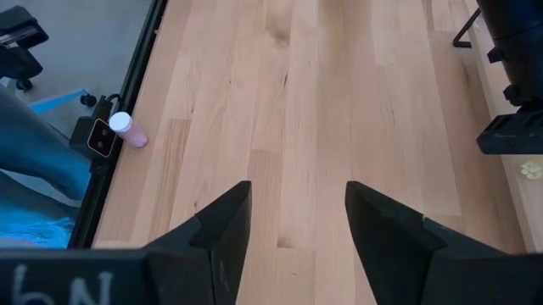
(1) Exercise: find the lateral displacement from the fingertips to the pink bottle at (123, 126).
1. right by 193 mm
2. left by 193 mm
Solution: 2
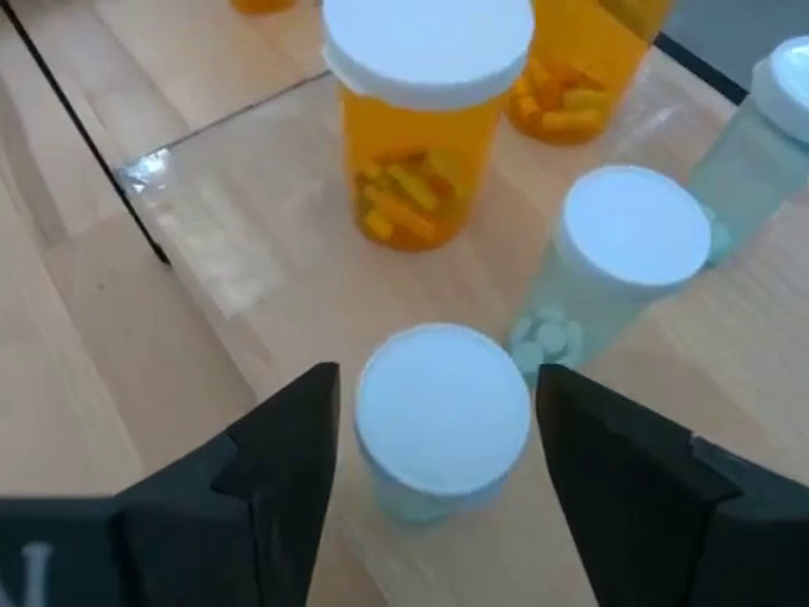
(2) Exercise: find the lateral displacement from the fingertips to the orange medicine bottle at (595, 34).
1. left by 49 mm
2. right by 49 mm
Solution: 2
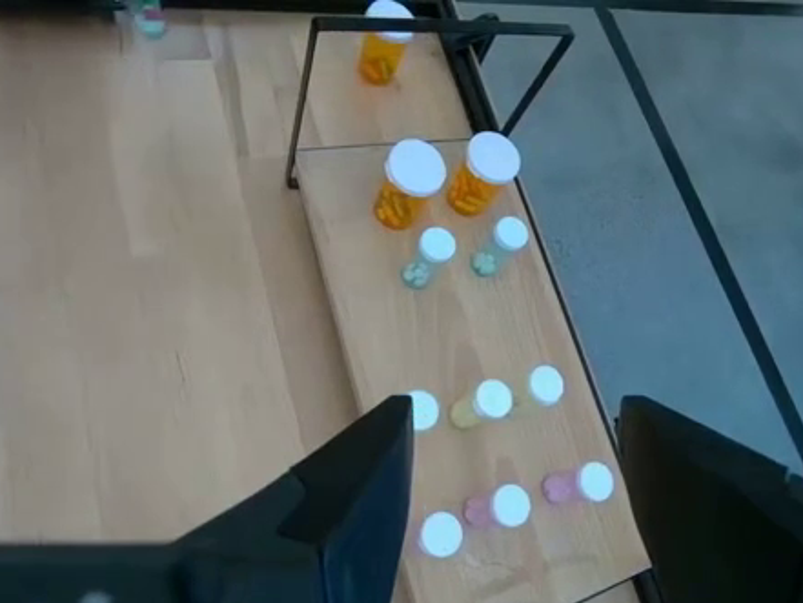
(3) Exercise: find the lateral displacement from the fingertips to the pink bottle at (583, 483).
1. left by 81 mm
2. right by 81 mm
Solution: 2
